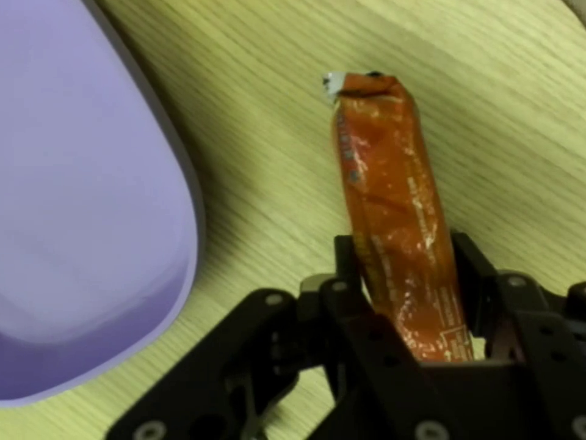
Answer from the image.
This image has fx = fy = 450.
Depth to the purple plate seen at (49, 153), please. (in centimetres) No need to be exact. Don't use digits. twenty centimetres
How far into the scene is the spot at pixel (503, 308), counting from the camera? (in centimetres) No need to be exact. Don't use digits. eleven centimetres
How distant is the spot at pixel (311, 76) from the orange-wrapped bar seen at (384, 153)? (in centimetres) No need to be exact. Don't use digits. five centimetres
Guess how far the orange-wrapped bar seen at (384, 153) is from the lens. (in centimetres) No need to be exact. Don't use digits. fourteen centimetres
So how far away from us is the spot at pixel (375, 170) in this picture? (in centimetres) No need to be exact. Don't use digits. fourteen centimetres
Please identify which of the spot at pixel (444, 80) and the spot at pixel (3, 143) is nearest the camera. the spot at pixel (444, 80)
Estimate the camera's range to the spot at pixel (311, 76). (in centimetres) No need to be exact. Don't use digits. seventeen centimetres
